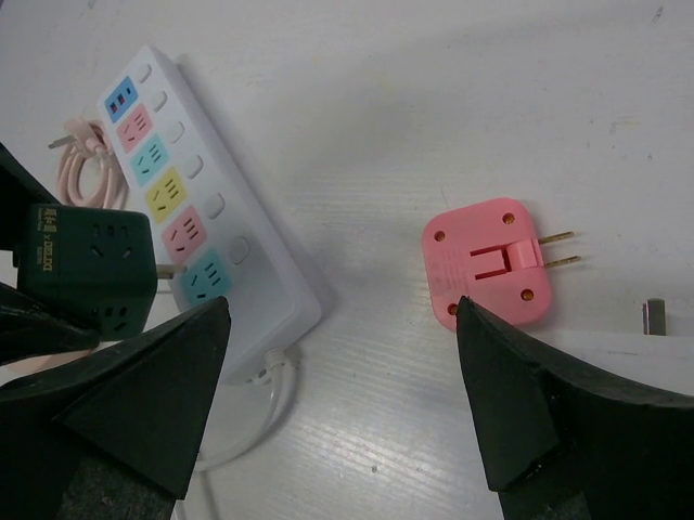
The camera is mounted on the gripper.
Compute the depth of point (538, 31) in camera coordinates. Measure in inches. Point (538, 31) sits about 9.7 in away.
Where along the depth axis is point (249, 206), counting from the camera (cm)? The camera is 28.2 cm from point (249, 206).
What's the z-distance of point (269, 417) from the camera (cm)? Estimated at 25.9 cm.
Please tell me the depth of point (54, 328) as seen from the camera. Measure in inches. 7.6 in from the camera.
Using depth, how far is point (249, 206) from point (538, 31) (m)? Around 0.206 m, point to point.
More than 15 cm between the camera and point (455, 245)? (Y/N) Y
